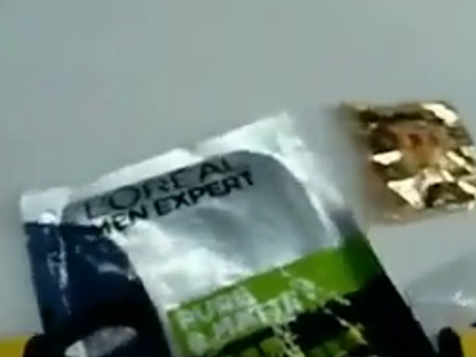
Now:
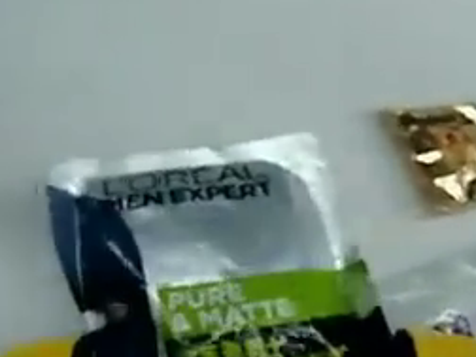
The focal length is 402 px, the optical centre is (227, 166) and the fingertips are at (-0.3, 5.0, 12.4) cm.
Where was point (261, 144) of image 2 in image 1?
[235, 135]
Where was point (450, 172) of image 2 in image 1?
[408, 176]
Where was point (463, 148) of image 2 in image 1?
[428, 150]
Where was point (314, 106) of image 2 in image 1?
[295, 97]
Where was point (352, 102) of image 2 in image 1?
[327, 96]
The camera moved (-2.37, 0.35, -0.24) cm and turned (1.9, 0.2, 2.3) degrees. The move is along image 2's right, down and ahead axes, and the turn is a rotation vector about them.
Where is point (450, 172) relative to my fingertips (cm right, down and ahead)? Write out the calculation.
In image 1: (408, 176)
Lens distortion: too large to triangulate
Depth ≈ 16.2 cm
Right of the camera ≈ 10.1 cm
Down from the camera ≈ 0.3 cm
From the fingertips = (right, down, depth) - fingertips = (10.1, 0.3, 16.2) - (-0.3, 5.0, 12.4) = (10.4, -4.7, 3.8) cm
Would closing now pinch that exact spot? no
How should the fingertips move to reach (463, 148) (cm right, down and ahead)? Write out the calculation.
In image 1: (428, 150)
Lens distortion: too large to triangulate
Depth ≈ 17.2 cm
Right of the camera ≈ 11.5 cm
Down from the camera ≈ -0.9 cm
From the fingertips = (right, down, depth) - fingertips = (11.5, -0.9, 17.2) - (-0.3, 5.0, 12.4) = (11.8, -5.9, 4.8) cm
Would closing now pinch that exact spot? no
